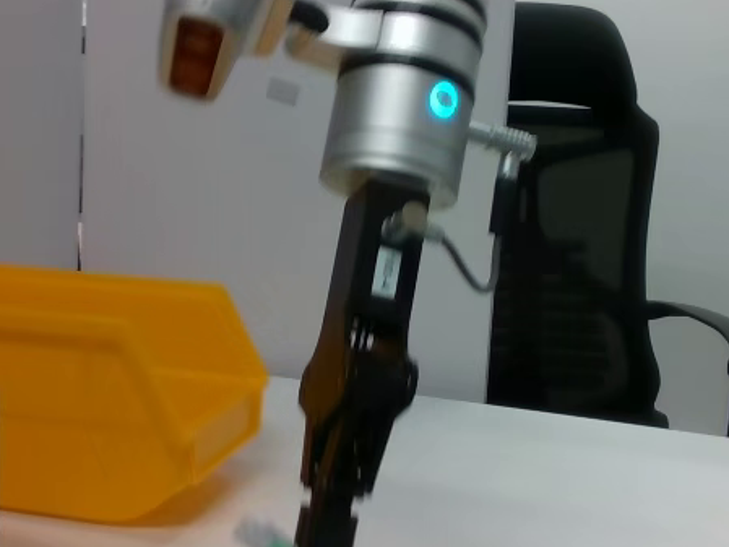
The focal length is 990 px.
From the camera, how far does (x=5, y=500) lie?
574mm

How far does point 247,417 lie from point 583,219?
4.443ft

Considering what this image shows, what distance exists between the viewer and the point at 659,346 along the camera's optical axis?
8.743ft

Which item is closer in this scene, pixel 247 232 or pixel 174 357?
pixel 174 357

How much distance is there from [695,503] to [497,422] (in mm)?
187

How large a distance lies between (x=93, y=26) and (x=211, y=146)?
160 millimetres

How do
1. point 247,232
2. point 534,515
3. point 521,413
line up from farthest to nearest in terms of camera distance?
point 247,232
point 521,413
point 534,515

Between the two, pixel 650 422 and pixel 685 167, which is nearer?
pixel 650 422

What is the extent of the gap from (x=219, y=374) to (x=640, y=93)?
2139mm

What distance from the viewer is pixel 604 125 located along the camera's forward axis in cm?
187.6

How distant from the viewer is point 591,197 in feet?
6.165

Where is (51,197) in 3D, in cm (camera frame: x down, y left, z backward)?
(-6.9, 28.3, -90.3)

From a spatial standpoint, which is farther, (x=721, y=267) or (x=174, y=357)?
(x=721, y=267)

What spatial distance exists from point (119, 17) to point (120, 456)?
518mm

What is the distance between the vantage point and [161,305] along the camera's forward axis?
659mm

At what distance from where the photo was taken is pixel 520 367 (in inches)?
75.07

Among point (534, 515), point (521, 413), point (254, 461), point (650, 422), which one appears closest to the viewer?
point (534, 515)

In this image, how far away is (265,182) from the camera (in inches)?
36.01

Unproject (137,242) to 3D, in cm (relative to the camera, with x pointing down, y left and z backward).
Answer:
(-3.0, 21.7, -94.9)

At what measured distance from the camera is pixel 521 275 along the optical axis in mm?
1901

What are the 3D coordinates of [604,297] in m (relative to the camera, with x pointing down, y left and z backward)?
(0.046, -0.453, -1.856)

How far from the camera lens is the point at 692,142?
254.9cm

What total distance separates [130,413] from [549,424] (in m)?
0.380
